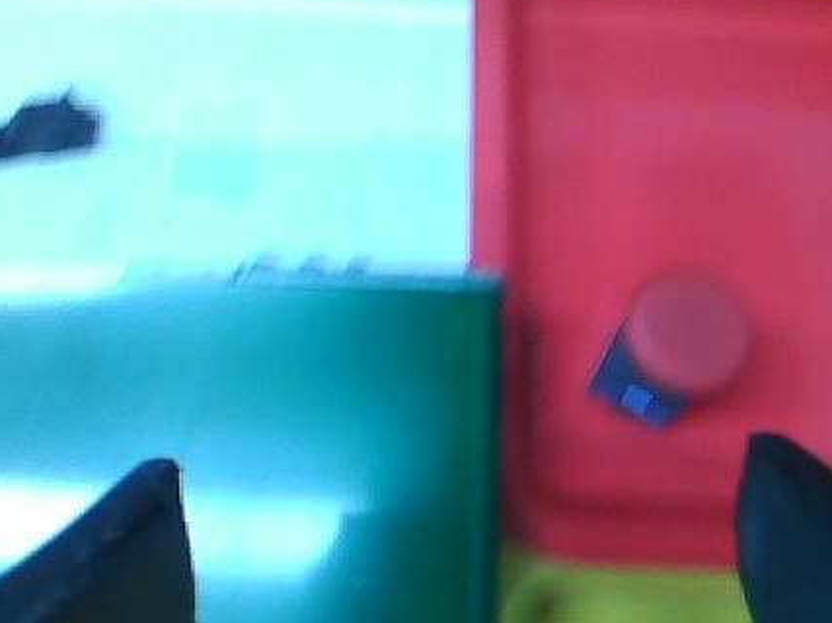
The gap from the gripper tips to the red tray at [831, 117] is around 32.2 centimeters.
